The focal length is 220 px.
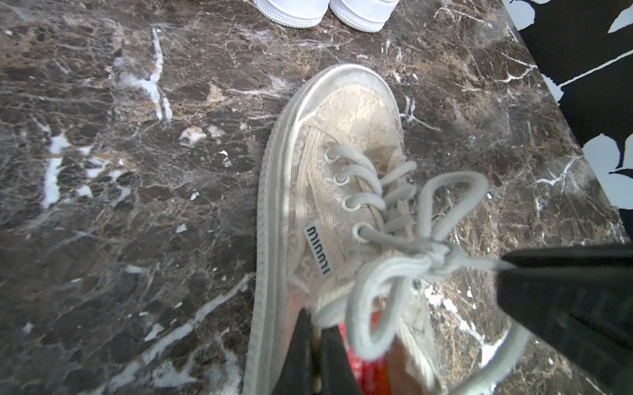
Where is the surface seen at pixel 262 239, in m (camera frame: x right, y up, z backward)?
(-0.028, -0.026, -0.132)

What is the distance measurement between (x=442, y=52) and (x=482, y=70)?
0.280 feet

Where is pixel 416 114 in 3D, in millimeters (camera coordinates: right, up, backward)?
(118, 81, -248)

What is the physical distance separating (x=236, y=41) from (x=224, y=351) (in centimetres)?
21.2

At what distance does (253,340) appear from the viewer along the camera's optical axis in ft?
0.403

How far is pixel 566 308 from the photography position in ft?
0.211

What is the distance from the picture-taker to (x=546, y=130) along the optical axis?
0.365m

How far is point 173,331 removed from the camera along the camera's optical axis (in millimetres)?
119

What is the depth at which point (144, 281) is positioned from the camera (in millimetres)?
121

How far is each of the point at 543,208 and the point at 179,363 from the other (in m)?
0.423

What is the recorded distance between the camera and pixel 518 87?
37.1 cm

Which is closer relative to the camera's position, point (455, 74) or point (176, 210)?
point (176, 210)

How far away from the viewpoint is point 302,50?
21.2 cm

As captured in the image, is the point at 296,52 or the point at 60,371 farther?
the point at 296,52

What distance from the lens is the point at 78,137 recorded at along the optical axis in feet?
0.418

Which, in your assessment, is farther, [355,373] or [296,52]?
[296,52]

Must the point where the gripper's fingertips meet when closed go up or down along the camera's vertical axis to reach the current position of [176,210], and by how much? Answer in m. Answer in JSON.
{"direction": "up", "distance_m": 0.039}

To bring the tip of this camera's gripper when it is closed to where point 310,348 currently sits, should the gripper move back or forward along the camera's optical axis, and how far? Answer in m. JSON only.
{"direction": "back", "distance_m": 0.023}

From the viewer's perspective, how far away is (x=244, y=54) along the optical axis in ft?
0.607

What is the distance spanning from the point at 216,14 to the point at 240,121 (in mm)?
94

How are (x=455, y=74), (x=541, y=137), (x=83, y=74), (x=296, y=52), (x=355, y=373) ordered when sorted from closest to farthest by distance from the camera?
(x=355, y=373)
(x=83, y=74)
(x=296, y=52)
(x=455, y=74)
(x=541, y=137)

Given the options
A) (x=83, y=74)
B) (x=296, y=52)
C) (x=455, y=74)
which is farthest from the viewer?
(x=455, y=74)

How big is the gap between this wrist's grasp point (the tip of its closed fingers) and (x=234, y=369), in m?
0.068

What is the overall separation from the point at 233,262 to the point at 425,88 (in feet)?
0.914

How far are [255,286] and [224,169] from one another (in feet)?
0.249

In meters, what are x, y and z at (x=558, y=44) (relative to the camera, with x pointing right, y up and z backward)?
(0.501, 0.278, -0.446)

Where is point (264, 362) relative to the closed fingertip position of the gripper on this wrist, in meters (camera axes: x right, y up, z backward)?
(-0.023, -0.030, -0.016)
